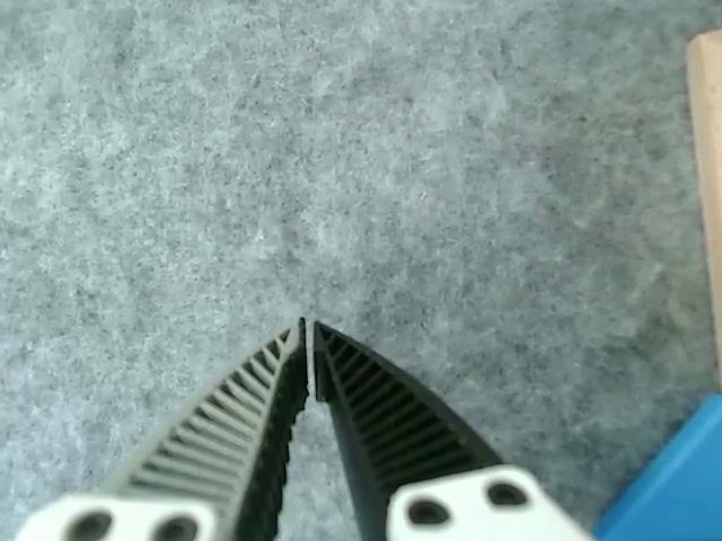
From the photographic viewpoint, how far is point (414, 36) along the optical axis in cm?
15.7

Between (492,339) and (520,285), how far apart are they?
18 mm

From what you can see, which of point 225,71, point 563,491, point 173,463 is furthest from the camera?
point 225,71

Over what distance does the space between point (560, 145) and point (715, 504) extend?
3.99 inches

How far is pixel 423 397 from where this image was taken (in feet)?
0.331

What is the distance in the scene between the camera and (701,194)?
0.139m

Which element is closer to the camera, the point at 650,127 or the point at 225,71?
the point at 650,127

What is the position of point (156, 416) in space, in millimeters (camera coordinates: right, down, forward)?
(-66, 46, 165)

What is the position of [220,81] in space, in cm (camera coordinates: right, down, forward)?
(-4.6, -6.3, 16.8)

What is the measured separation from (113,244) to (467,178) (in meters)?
0.118

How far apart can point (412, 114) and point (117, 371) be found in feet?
0.413

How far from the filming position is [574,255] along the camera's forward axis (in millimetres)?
144

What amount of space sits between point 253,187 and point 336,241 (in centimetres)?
3.3

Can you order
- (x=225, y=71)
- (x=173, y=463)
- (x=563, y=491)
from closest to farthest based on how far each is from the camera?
(x=173, y=463)
(x=563, y=491)
(x=225, y=71)

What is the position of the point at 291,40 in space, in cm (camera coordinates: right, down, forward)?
(-2.2, -7.5, 16.4)

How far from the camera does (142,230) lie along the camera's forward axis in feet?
0.558

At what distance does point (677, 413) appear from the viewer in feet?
0.449

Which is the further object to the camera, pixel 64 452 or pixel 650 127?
pixel 64 452

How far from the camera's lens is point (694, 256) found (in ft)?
0.454

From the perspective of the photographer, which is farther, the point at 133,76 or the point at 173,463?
the point at 133,76

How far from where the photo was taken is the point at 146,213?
170 mm

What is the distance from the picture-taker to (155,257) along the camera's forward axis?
0.554ft

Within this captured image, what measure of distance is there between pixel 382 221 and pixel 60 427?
0.128m
